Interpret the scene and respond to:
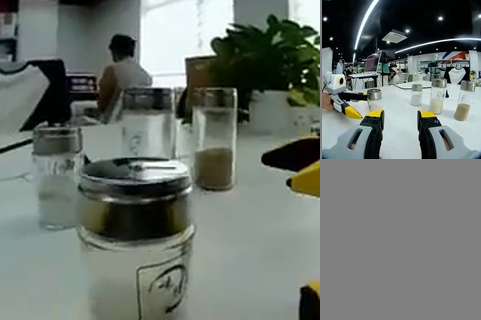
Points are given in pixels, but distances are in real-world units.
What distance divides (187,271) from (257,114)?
33.82 inches

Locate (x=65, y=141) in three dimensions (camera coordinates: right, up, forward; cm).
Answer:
(-7.8, 1.5, 26.0)

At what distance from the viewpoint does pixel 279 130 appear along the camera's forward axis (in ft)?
2.922

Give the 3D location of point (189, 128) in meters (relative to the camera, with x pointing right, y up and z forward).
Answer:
(0.095, 0.099, 1.040)

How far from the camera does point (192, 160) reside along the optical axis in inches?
22.77

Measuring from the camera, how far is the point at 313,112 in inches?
36.90

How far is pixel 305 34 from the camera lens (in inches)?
33.20

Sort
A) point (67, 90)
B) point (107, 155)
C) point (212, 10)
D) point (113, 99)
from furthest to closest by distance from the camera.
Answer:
1. point (212, 10)
2. point (113, 99)
3. point (67, 90)
4. point (107, 155)

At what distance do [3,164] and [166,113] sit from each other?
0.353 m

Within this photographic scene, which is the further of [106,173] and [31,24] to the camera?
[31,24]

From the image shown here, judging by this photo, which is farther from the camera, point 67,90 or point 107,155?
point 67,90

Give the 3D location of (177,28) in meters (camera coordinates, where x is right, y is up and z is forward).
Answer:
(0.213, 1.574, 3.682)

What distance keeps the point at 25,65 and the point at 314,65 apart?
993 millimetres

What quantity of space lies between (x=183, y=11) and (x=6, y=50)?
2.807 metres

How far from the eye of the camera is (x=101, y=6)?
5124 millimetres

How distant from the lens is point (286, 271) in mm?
205

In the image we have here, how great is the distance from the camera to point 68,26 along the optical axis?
16.774 feet

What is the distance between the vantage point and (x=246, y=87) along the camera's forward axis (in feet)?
3.128

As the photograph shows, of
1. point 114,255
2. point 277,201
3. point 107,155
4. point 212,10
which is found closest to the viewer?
point 114,255

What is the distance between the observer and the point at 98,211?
10.7cm

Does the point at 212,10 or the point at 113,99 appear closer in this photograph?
the point at 113,99

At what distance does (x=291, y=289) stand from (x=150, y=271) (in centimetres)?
12.2

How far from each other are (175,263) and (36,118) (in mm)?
1054
